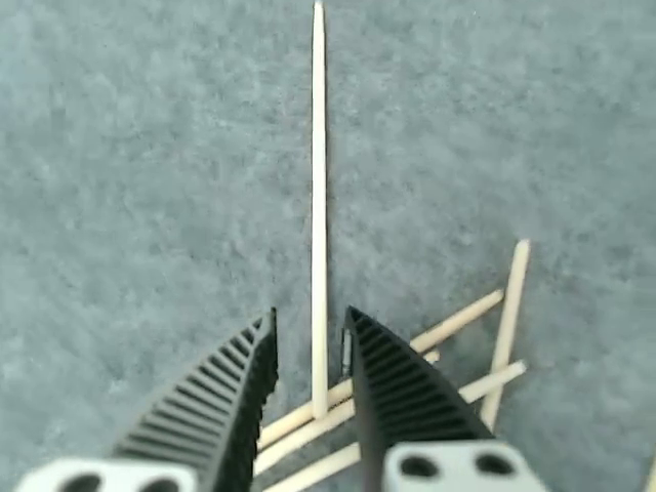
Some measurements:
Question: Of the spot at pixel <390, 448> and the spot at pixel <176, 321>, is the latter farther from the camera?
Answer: Yes.

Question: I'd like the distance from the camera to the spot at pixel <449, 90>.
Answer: Around 18.7 cm.

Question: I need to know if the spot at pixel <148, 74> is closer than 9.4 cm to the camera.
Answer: No.

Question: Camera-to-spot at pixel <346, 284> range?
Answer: Around 16.6 cm.

